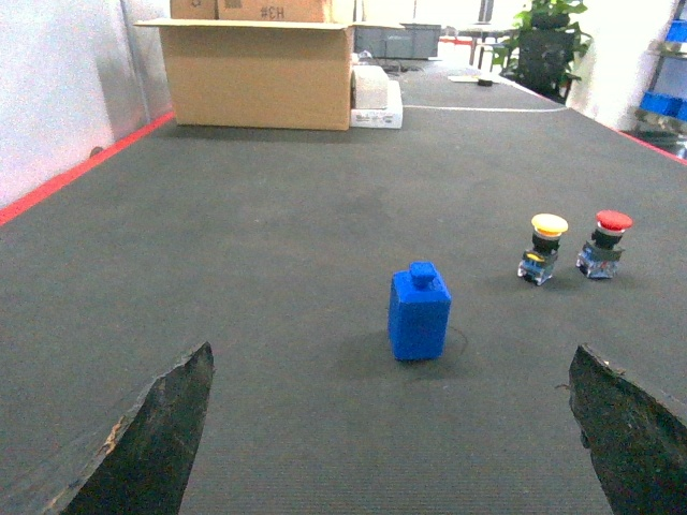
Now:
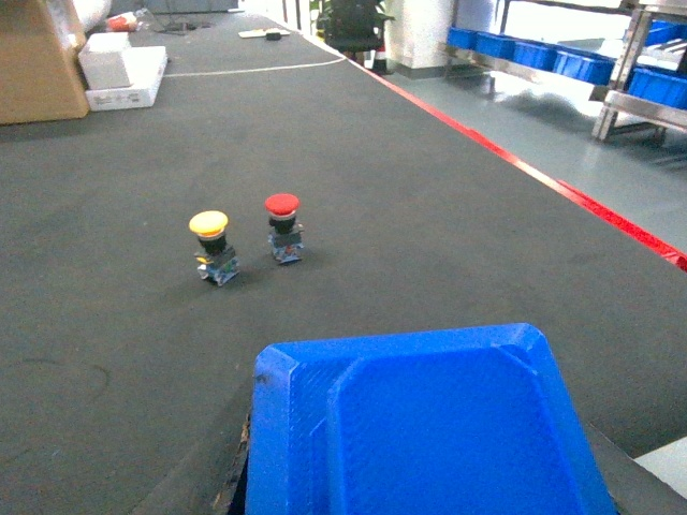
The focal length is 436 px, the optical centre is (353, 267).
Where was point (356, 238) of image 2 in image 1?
[661, 269]
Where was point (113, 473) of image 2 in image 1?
[506, 417]
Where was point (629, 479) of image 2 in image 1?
on the gripper
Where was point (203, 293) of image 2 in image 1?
[523, 288]
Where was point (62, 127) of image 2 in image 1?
[333, 135]
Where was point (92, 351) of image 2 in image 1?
hidden
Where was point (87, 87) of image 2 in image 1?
[352, 106]
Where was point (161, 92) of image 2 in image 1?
[403, 118]
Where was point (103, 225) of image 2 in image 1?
[402, 216]
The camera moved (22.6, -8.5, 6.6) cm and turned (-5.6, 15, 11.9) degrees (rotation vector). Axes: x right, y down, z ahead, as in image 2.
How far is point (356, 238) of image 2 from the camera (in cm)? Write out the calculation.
Same point in image 1: (661, 269)
Lens distortion: small
Without the rotation = (661, 269) rotated by (5.6, -15, -11.9) degrees = (507, 184)
Disparity in x = 507 − 356 = 151 px
Pixels from centre = 507 − 353 = 154 px
Depth = (focal length × move right − pixels from centre × move ahead) ÷ disparity = (436 × 22.6 − 154 × 6.6) ÷ 151 = (9853.6 − 1016.4) ÷ 151 = 8837.2 ÷ 151 = 58.5 cm
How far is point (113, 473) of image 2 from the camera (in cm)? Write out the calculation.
Same point in image 1: (506, 417)
Lens distortion: small
Without the rotation = (506, 417) rotated by (5.6, -15, -11.9) degrees = (405, 343)
Disparity in x = 405 − 113 = 292 px
Pixels from centre = 405 − 353 = 52 px
Depth = (focal length × move right − pixels from centre × move ahead) ÷ disparity = (436 × 22.6 − 52 × 6.6) ÷ 292 = (9853.6 − 343.2) ÷ 292 = 9510.4 ÷ 292 = 32.6 cm
